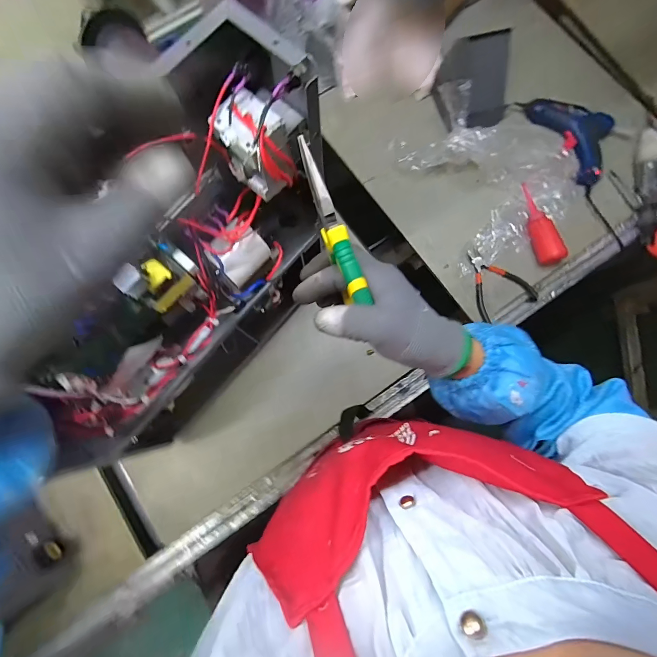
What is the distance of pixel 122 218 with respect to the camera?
0.480 ft

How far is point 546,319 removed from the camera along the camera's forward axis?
146.5 centimetres

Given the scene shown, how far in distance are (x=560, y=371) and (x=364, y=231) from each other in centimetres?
57.5

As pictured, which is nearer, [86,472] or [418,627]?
[418,627]

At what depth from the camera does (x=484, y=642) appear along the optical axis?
14.7 centimetres

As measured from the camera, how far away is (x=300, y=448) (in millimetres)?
651

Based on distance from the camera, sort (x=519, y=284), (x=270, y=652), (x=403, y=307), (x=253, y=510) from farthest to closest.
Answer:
(x=519, y=284), (x=253, y=510), (x=403, y=307), (x=270, y=652)

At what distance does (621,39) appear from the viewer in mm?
1228

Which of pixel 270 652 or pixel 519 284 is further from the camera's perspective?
pixel 519 284

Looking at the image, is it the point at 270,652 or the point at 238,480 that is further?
the point at 238,480

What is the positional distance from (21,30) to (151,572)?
1.336 meters

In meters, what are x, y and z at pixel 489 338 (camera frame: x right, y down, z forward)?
(0.144, 0.009, 0.317)

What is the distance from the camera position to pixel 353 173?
2.486 feet

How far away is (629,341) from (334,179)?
1339 millimetres

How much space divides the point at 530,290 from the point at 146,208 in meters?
0.723

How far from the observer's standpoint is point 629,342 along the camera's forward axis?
53.64 inches

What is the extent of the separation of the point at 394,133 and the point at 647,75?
105.9 cm

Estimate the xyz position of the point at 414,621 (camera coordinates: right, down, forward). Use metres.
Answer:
(0.040, 0.138, 0.166)

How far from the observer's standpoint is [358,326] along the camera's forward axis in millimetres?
270

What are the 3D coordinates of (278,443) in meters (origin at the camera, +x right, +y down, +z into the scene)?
(-0.093, 0.215, 0.659)

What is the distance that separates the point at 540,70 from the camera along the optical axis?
90.9 centimetres

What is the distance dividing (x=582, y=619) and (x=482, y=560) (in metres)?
0.043

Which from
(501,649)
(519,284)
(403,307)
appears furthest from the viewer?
(519,284)
